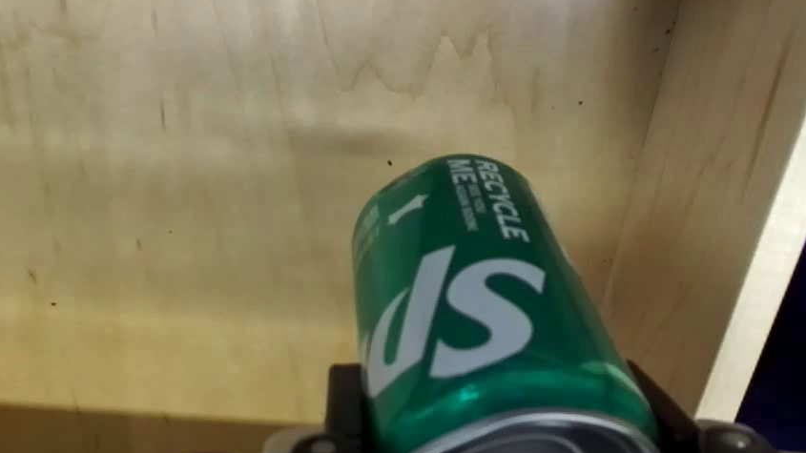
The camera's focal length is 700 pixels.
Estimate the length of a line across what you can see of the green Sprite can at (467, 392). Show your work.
Actual size ~ 5.2 cm
Edge pixels: (377, 441), (599, 321)
Apparent size = sqrt((599 - 377)**2 + (441 - 321)**2) = 252 px
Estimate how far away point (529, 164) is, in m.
0.27
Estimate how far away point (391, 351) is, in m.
0.14
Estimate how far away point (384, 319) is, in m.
0.15
